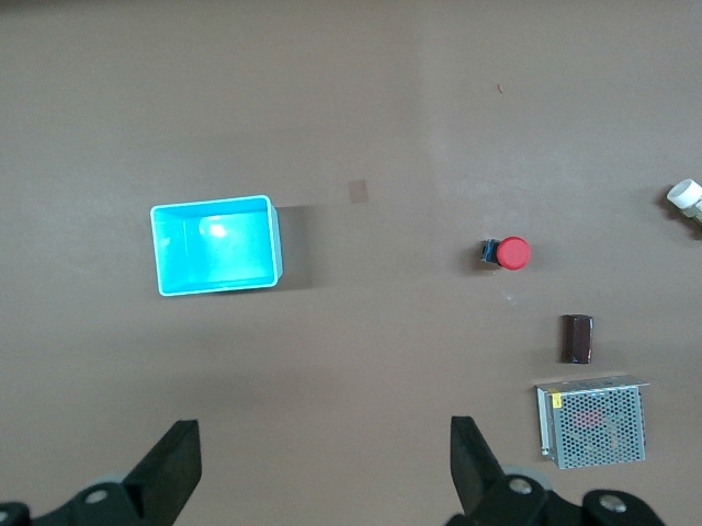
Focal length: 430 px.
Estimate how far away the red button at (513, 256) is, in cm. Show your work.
Actual span: about 3.8 cm
Edges: (513, 237), (513, 270)
Span in pixels = 270 - 237 = 33 px
Depth = focal length * actual span / span in pixels = 430 * 3.8 / 33 = 49.5 cm
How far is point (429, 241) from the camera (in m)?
0.56
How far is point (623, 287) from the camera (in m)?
0.56
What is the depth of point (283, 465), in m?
0.58
